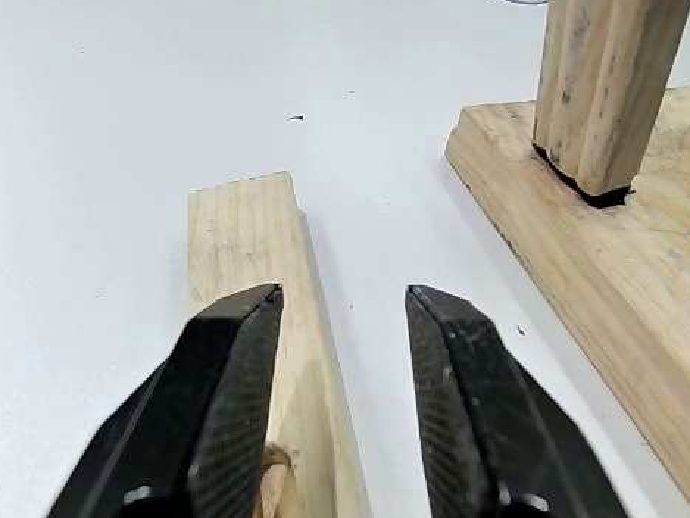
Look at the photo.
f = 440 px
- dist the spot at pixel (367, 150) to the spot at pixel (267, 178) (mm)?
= 66
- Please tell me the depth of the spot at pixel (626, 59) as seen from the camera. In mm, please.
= 122
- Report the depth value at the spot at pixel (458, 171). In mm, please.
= 202
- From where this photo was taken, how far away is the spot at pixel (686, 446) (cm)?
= 11.7
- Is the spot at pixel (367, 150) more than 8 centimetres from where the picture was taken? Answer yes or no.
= yes
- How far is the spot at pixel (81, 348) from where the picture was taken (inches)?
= 5.2
